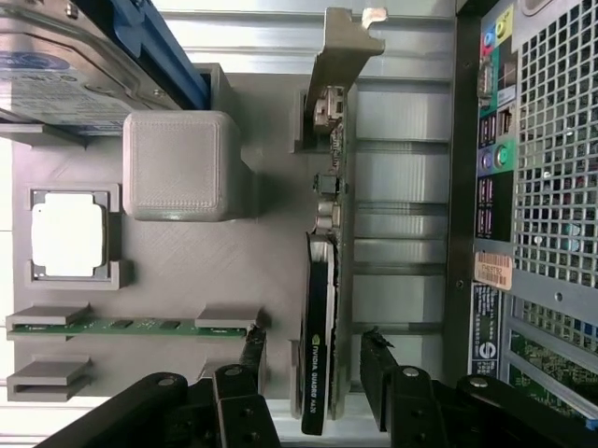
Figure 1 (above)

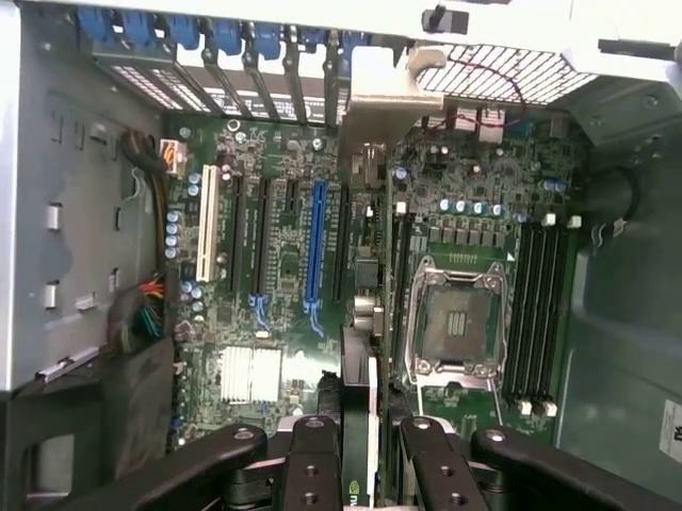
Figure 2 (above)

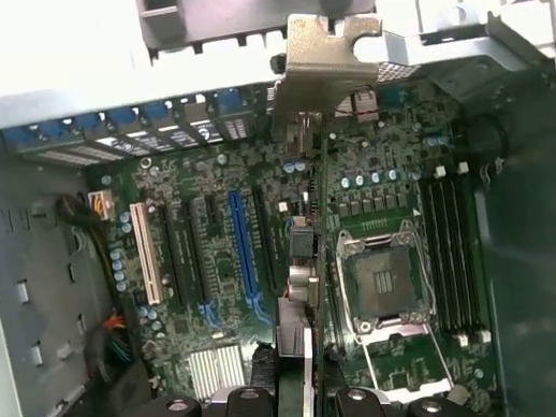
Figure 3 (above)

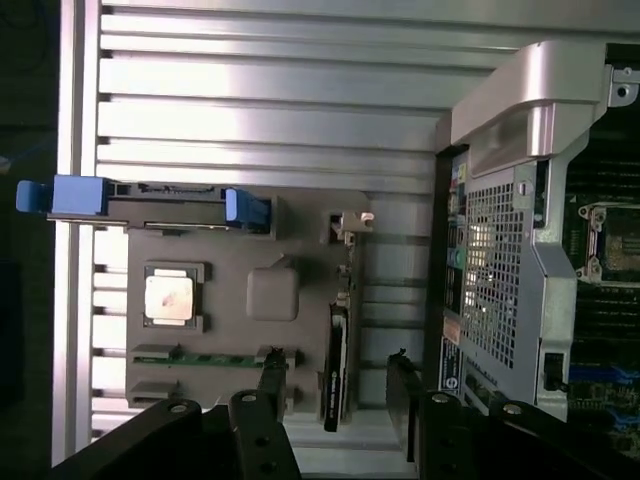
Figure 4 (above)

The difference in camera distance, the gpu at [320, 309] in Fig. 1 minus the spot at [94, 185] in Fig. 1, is -63 millimeters.
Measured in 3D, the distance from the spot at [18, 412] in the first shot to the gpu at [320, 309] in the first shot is 234 millimeters.
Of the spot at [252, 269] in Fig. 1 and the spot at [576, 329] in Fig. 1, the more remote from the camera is the spot at [252, 269] in Fig. 1.
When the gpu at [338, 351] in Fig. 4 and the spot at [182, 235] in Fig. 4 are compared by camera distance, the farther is the spot at [182, 235] in Fig. 4.
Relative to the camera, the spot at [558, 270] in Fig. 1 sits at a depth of 153 millimeters.
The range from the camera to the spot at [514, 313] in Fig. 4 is 230 millimeters.
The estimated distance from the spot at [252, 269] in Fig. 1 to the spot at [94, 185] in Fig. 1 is 109 millimeters.
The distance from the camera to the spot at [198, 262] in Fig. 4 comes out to 357 millimeters.
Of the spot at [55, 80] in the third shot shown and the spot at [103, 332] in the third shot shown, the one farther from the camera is the spot at [55, 80] in the third shot shown.
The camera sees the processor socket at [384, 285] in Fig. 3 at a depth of 370 millimeters.
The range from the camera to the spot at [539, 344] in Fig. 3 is 309 millimeters.
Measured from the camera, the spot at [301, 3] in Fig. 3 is 380 millimeters away.
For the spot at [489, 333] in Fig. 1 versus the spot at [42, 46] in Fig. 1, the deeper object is the spot at [489, 333] in Fig. 1.
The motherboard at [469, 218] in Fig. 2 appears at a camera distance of 327 millimeters.
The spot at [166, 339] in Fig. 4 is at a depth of 362 millimeters.
